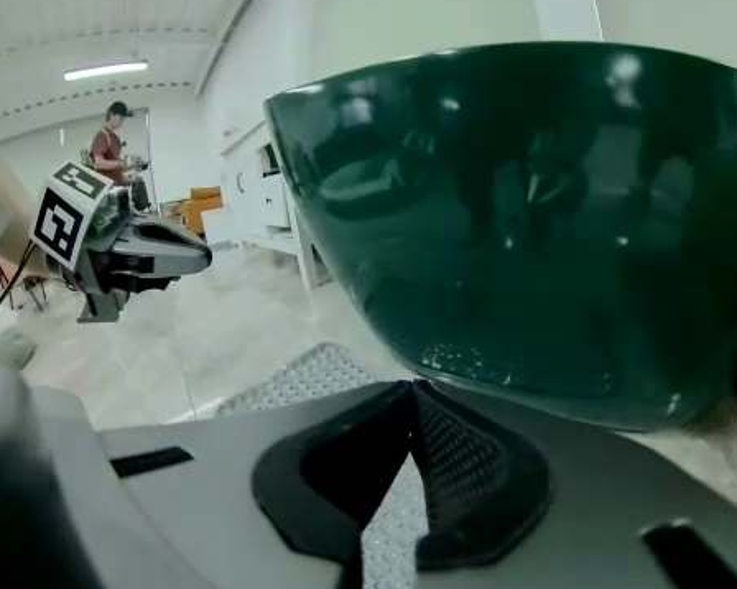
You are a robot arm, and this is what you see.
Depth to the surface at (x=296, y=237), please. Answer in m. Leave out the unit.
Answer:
1.026
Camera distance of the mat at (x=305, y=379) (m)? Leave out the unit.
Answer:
0.580
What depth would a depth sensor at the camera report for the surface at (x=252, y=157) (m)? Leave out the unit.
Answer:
1.126
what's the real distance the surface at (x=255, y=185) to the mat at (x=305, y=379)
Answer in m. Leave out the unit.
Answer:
1.047
